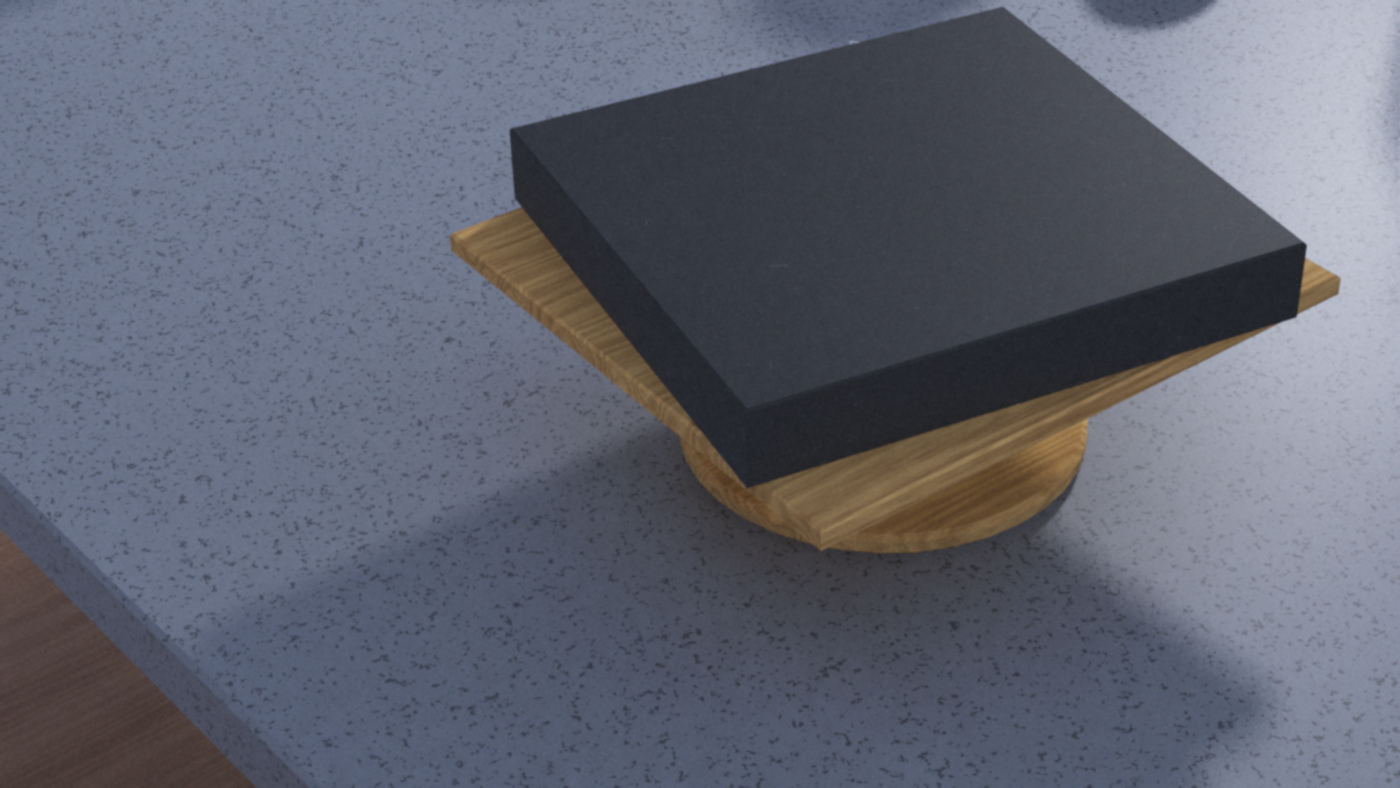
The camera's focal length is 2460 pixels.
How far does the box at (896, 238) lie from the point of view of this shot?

Around 74 centimetres.

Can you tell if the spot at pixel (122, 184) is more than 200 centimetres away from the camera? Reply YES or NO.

NO.

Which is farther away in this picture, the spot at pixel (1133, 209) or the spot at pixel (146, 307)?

The spot at pixel (146, 307).

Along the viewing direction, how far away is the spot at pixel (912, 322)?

Around 71 centimetres.

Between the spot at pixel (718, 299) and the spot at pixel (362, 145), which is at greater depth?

The spot at pixel (362, 145).

